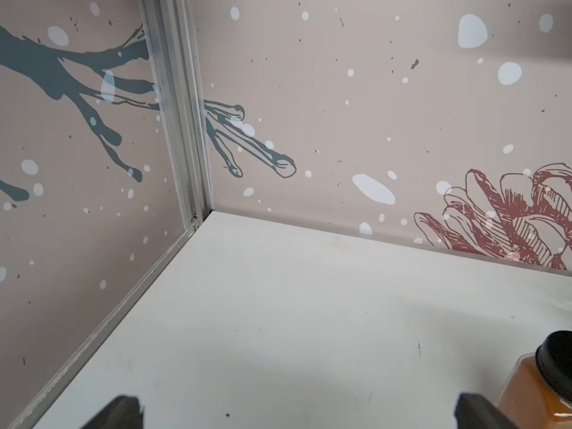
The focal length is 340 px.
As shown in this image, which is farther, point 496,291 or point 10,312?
point 496,291

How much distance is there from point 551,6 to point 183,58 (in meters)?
0.418

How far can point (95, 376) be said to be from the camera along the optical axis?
12.38 inches

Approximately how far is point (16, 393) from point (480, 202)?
1.810 feet

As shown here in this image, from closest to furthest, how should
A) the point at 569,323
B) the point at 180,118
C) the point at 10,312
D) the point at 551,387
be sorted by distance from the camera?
the point at 551,387
the point at 10,312
the point at 569,323
the point at 180,118

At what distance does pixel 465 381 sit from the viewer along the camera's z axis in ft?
0.983

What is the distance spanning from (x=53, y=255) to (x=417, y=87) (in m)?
0.433

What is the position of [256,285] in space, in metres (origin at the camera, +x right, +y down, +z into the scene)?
(-0.034, 0.077, 0.401)

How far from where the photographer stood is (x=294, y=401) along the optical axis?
291 mm

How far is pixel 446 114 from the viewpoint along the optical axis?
411 mm

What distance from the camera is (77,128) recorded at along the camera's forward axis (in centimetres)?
35.4

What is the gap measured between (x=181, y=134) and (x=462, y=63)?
0.371 metres

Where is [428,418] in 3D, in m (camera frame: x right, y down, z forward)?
(0.118, 0.157, 0.276)

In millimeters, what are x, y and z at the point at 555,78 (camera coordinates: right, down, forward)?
(296, -139, 362)

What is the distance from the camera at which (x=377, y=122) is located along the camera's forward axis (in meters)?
0.437

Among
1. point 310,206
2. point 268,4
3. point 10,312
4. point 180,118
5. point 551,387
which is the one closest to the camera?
point 551,387

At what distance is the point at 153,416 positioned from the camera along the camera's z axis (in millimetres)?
284

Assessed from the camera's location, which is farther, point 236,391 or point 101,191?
point 101,191

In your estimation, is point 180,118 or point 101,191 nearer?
point 101,191

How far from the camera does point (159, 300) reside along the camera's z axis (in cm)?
38.5

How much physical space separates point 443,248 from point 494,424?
1.449ft

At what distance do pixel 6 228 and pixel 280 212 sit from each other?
1.087 feet

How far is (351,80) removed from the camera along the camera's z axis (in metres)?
0.424
